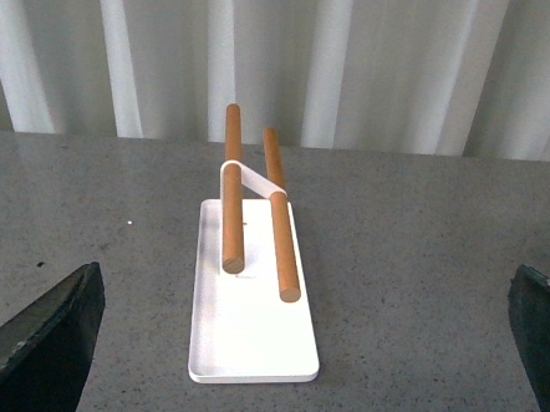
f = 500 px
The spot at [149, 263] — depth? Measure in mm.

Around 513 mm

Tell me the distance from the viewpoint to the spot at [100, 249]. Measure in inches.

Around 20.8 in

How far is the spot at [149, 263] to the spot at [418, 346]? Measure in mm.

Around 271 mm

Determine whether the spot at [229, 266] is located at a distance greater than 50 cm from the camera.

No

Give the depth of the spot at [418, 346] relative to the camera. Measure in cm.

Around 44.5 cm

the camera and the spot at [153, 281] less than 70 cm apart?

Yes

